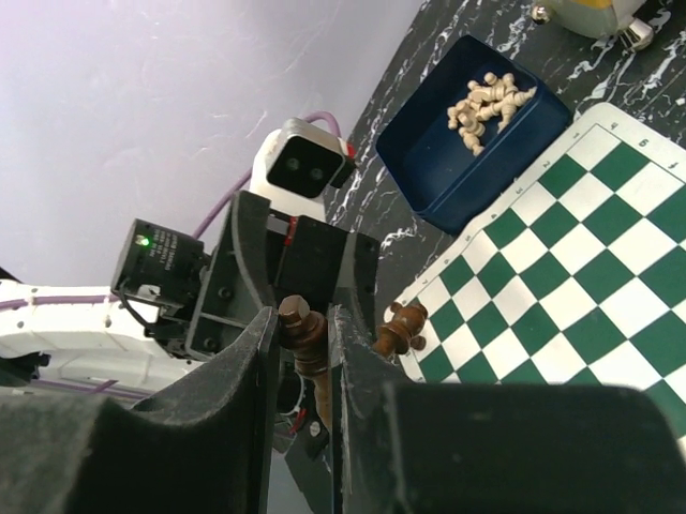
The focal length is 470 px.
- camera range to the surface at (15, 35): 0.618 metres
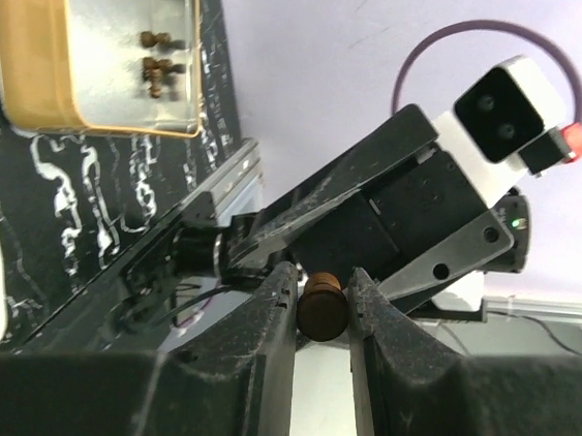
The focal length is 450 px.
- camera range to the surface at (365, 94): 0.670 metres
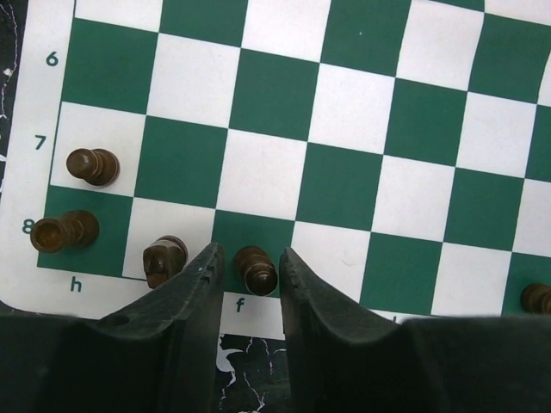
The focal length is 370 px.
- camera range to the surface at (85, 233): 0.151 metres
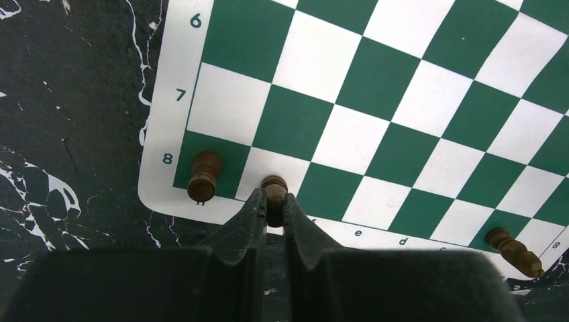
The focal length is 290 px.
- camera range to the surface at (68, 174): 0.161 metres
